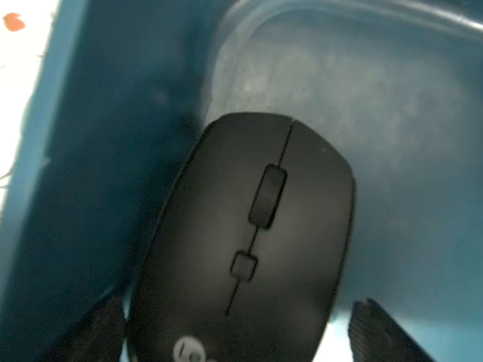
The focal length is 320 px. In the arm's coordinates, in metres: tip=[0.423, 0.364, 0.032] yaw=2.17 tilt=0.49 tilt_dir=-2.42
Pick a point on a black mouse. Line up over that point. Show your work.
Black mouse: pixel (233, 298)
Going straight down, the gripper lands at: (244, 317)
Error right in the image ≈ -0.003 m
Error up in the image ≈ 0.010 m
Image right, in the arm's axes = (cos(yaw), sin(yaw)) = (cos(2.17), sin(2.17)) = (-0.564, 0.826)
Image up, in the arm's axes = (-sin(yaw), cos(yaw)) = (-0.826, -0.564)
Move = error right * image right + error up * image up = -0.003 * (-0.564, 0.826) + 0.010 * (-0.826, -0.564) = (-0.007, -0.008) m
Goal = tip + move = (0.423, 0.364) + (-0.007, -0.008) = (0.416, 0.356) m
Distance to move = sqrt((-0.007)^2 + (-0.008)^2) = 0.011 m
Already lined up (within 0.02 m)? 0.011 < 0.02, so yes
